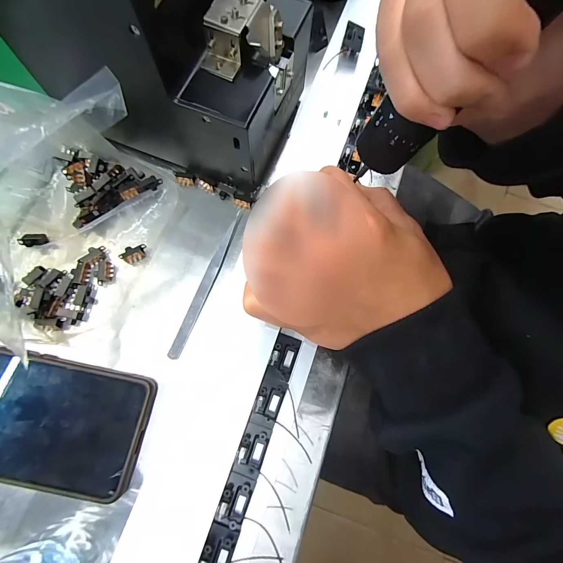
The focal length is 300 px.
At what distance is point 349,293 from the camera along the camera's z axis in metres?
0.174

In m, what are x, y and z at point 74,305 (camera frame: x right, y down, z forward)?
(-0.161, 0.019, 0.234)

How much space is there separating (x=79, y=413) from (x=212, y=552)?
0.123 meters

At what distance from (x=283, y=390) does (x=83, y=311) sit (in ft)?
0.553

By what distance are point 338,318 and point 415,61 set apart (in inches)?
5.07

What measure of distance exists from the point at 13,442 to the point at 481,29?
327 millimetres

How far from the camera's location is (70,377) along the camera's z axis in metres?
0.214

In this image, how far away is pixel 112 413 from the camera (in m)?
0.208

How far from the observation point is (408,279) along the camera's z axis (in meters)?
0.164

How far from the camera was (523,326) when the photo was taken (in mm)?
251

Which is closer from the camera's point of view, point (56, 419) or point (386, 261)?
point (386, 261)

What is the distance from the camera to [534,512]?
151 millimetres

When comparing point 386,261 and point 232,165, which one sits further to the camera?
point 232,165

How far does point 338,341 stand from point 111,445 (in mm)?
167

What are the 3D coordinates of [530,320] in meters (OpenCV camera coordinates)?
(0.206, 0.033, 0.250)

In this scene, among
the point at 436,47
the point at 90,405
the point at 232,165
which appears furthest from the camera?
the point at 232,165

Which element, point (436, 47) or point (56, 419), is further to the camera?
point (56, 419)

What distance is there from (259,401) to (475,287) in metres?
0.260

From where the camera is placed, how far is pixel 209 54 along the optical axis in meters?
0.205

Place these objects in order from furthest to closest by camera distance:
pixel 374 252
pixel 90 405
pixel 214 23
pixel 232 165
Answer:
pixel 232 165 → pixel 90 405 → pixel 214 23 → pixel 374 252

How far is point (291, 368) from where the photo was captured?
0.674ft

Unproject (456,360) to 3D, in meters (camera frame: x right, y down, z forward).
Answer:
(0.093, 0.042, 0.160)

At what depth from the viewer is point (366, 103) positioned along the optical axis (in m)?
0.259
